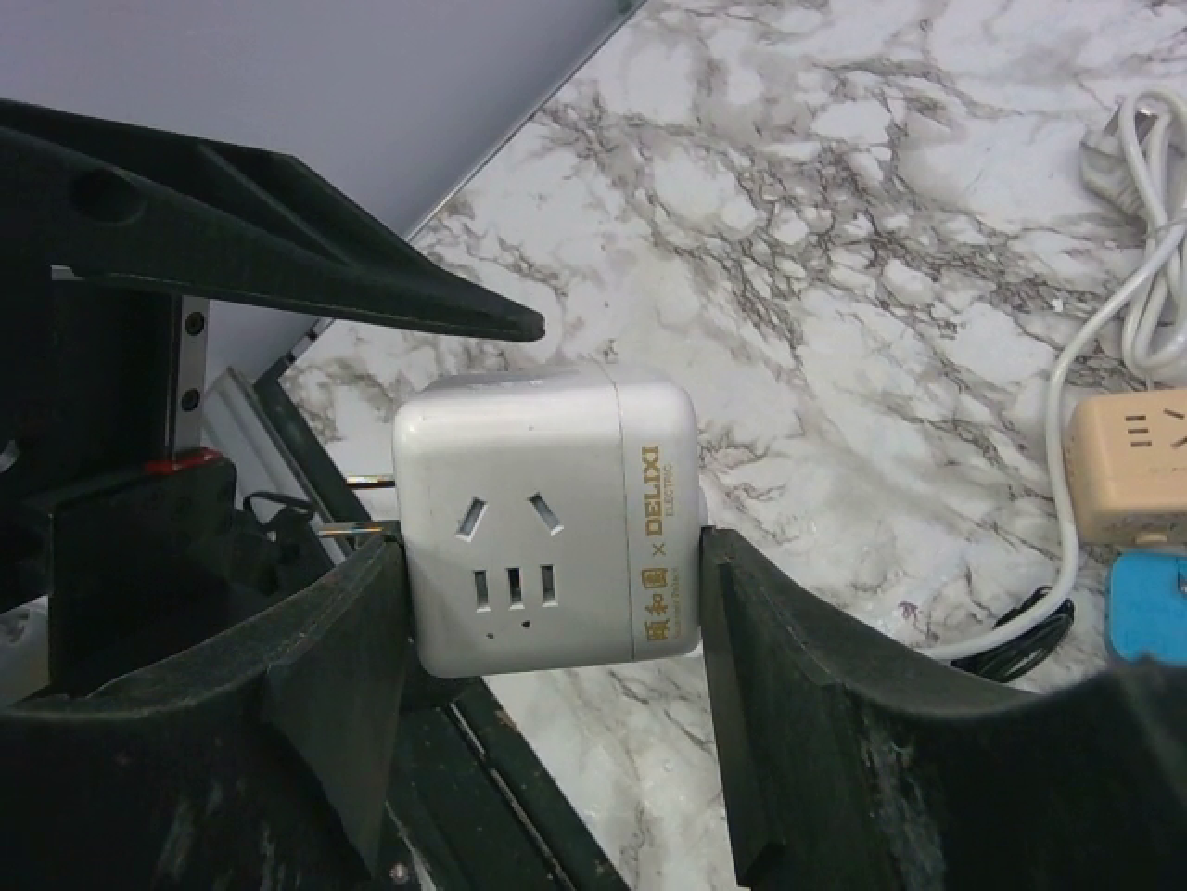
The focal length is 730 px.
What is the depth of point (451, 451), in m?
0.13
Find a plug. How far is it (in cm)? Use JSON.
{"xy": [1126, 437], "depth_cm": 32.1}
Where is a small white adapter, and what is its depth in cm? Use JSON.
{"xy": [549, 490], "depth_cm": 13.3}
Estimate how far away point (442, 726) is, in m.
0.46
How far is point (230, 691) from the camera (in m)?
0.07
